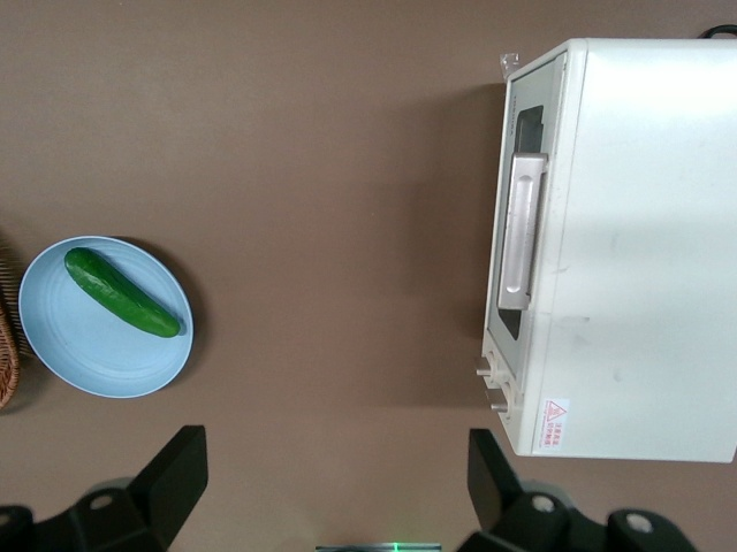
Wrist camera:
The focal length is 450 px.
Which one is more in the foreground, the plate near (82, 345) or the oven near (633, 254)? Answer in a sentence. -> It looks like the oven is nearer.
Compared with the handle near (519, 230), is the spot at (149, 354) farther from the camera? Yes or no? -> yes
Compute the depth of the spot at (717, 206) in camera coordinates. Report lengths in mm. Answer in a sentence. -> It's 345 mm away.
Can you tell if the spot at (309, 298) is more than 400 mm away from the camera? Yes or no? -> yes
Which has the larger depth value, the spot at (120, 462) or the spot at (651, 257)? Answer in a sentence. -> The spot at (120, 462) is deeper.
